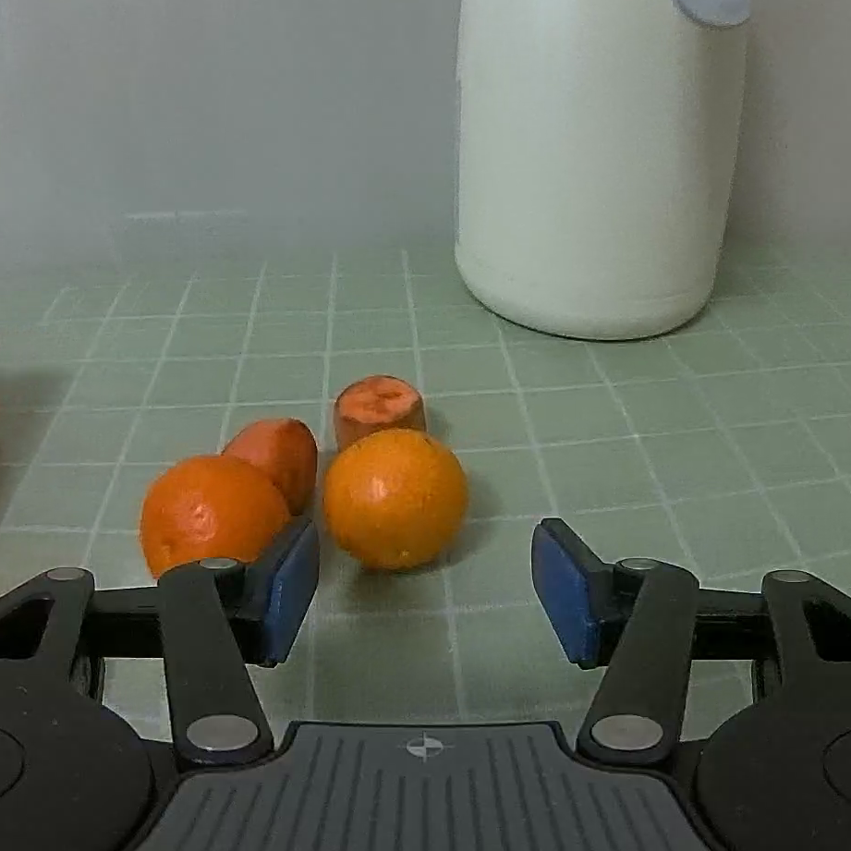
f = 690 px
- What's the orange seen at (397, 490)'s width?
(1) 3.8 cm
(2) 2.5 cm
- (1) 3.8 cm
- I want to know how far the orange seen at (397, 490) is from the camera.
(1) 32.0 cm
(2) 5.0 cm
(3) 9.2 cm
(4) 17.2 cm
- (4) 17.2 cm
